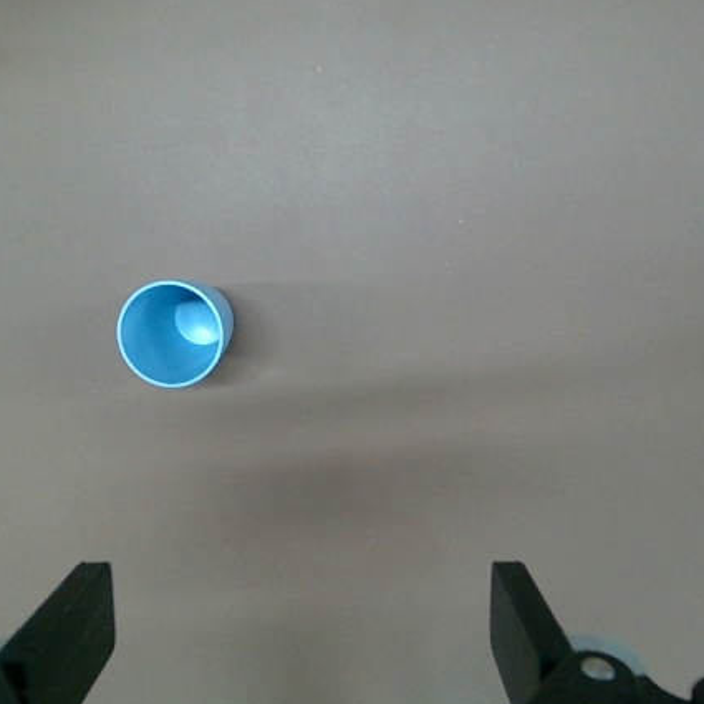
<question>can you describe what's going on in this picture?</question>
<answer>a light blue cup stands on a plain grey-brown surface, seen from above. two dark gripper fingers poke in at the bottom corners. the rest of the surface is empty apart from some soft shadows and tiny specks.</answer>
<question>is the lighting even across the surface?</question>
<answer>not quite, there are soft shadows and a few darker patches on it.</answer>
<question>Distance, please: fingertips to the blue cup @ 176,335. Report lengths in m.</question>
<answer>0.429 m</answer>
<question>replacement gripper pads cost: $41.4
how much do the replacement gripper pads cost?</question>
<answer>$41.4</answer>
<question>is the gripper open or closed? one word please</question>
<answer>open</answer>
